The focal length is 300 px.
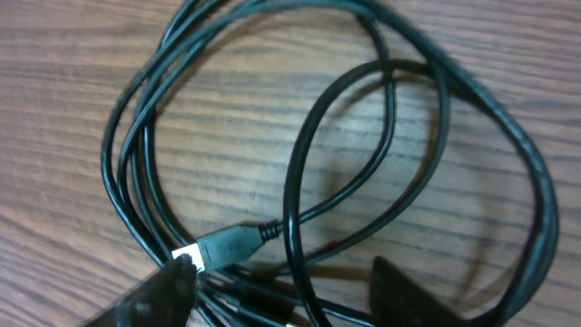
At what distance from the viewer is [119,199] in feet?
0.504

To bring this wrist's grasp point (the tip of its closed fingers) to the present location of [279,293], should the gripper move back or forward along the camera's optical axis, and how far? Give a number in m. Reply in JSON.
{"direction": "forward", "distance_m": 0.040}

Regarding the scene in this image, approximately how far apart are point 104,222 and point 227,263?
0.247 feet

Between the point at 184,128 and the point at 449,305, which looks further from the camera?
the point at 184,128

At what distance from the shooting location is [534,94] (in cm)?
12.5

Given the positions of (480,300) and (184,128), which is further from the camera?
(184,128)

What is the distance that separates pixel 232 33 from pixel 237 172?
0.238 feet

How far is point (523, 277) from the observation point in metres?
0.118

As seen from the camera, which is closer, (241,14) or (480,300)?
(480,300)

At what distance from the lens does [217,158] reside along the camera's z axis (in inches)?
5.84

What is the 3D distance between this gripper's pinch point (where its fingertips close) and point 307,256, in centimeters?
4.3

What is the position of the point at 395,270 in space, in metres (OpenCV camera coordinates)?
(0.029, 0.030, 0.080)

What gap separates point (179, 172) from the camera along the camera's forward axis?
15.2 centimetres

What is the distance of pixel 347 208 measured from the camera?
0.443 feet

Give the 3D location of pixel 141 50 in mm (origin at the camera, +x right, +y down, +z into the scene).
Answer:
(-81, -62, 162)

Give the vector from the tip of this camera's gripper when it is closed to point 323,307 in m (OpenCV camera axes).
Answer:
(0.016, 0.030, 0.035)

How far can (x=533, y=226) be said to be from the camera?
121 mm

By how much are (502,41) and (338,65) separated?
0.072 meters

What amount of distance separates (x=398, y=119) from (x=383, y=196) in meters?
0.036

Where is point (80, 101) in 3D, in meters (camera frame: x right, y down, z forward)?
(-0.118, -0.035, 0.166)

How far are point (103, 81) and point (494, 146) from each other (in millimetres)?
201

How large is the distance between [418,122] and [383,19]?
0.051m

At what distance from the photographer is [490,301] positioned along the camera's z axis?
12.2 centimetres

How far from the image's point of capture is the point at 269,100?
146mm

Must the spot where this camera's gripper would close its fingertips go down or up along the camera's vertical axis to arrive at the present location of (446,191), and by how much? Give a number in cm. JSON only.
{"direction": "up", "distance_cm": 2.2}
